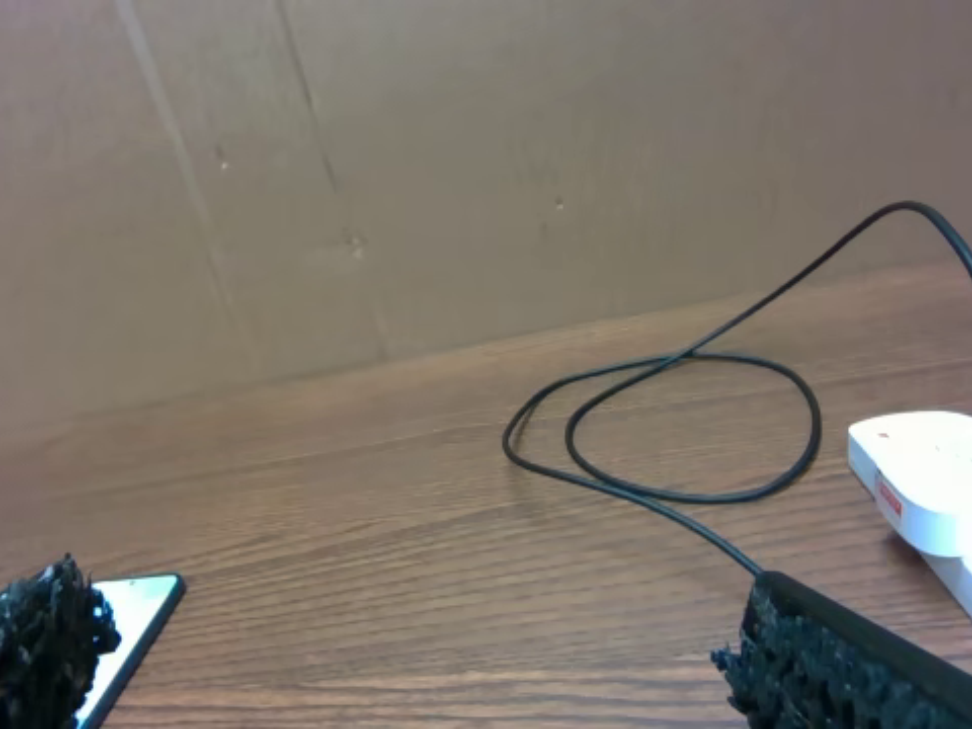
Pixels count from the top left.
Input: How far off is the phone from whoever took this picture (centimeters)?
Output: approx. 40.6 centimeters
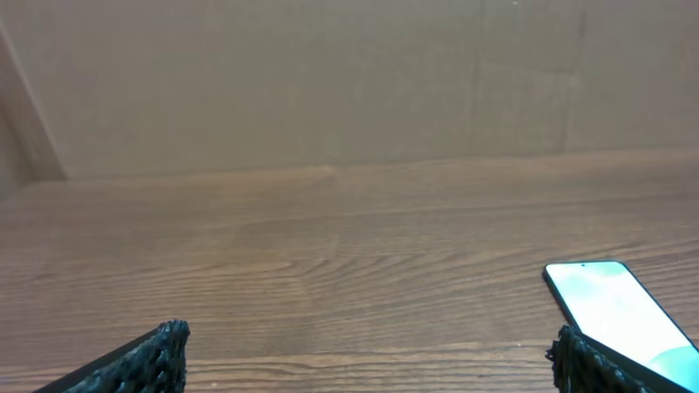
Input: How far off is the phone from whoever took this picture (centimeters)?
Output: approx. 31.8 centimeters
